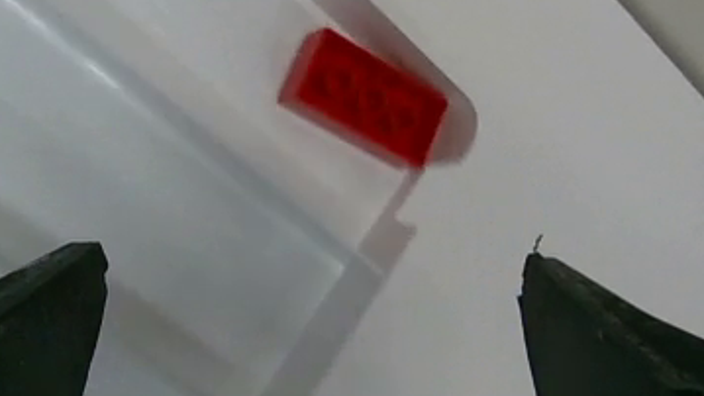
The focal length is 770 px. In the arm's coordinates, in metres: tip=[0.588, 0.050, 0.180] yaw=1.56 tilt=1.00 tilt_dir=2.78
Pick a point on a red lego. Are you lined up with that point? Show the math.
Red lego: at (342, 87)
Spot straight below the gripper: (127, 234)
Gap right in the picture ≈ 0.077 m
Gap up in the picture ≈ 0.059 m
Picture right, in the arm's axes = (cos(yaw), sin(yaw)) = (cos(1.56), sin(1.56)) = (0.011, 1.000)
Picture up, in the arm's axes = (-sin(yaw), cos(yaw)) = (-1.000, 0.011)
Move = gap right × picture right + gap up × picture up = 0.077 × (0.011, 1.000) + 0.059 × (-1.000, 0.011) = (-0.058, 0.078) m
Target = tip + move = (0.588, 0.050) + (-0.058, 0.078) = (0.530, 0.128) m
Distance to move = √((-0.058)² + 0.078²) = 0.097 m
Lined up (within 0.02 m)? 0.097 ≥ 0.02, so no
